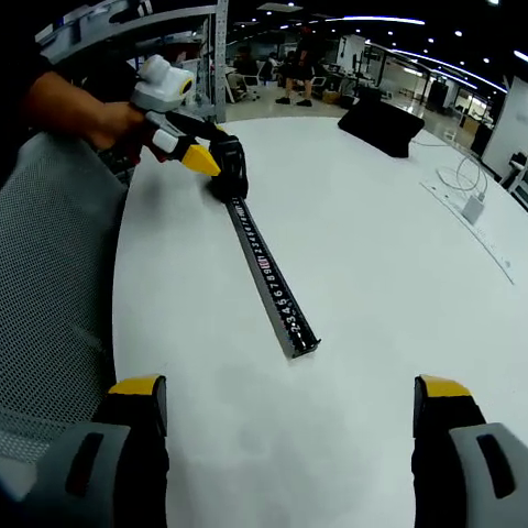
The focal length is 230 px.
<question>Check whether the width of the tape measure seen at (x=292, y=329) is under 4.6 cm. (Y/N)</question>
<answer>Y.</answer>
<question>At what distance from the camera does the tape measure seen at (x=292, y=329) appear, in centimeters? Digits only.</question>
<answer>19.6</answer>
